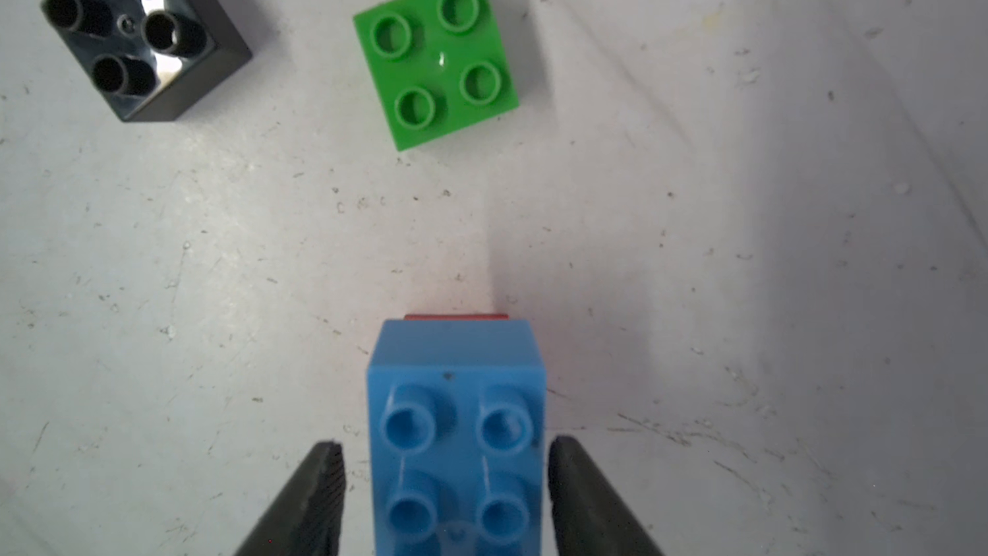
the light blue studded plastic brick at pixel 455,367 up/down from approach axis (gripper frame): Up 2.7 centimetres
the light blue studded plastic brick at pixel 455,367 depth: 8.3 centimetres
lateral gap to the light blue studded plastic brick at pixel 455,367: Right 0.2 centimetres
